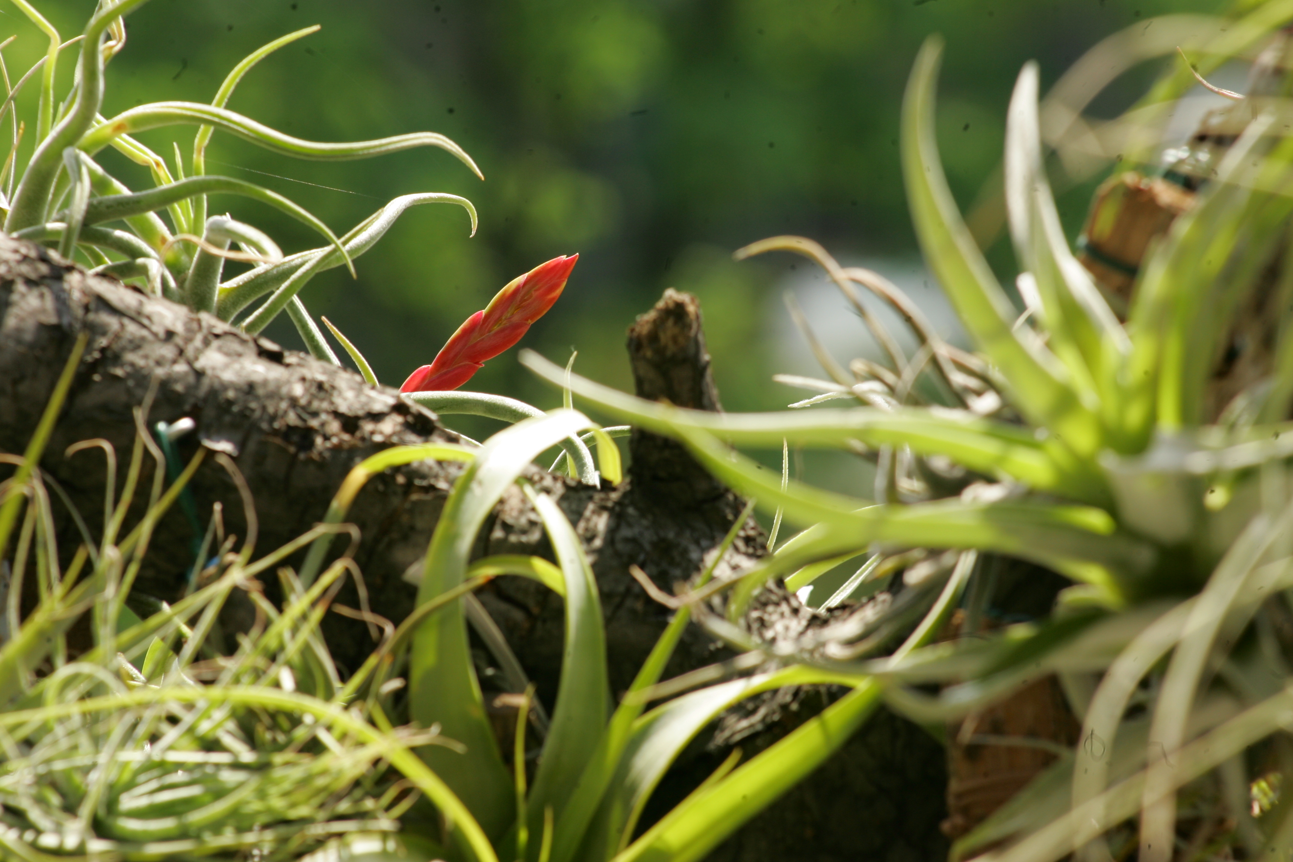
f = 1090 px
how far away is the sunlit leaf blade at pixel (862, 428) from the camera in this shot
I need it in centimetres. About 21.2 cm.
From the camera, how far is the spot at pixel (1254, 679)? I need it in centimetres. The spot at pixel (1254, 679) sits about 22.1 cm away.
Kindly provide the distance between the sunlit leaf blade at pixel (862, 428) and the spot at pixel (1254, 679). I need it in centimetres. That's roughly 9.6 cm.
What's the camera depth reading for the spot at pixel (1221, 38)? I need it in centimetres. That's 22.7 cm.
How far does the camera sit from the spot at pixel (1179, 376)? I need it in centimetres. Close to 21.8 cm.
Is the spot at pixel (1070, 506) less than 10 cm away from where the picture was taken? No.
